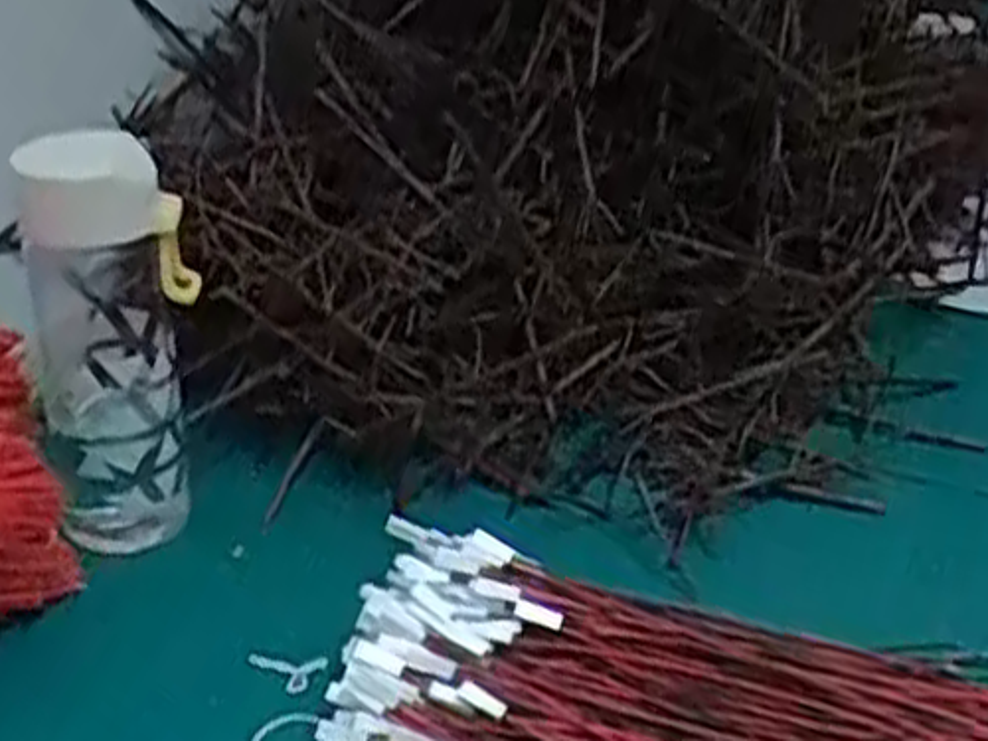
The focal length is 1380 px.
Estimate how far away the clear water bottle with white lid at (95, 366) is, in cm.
61.1
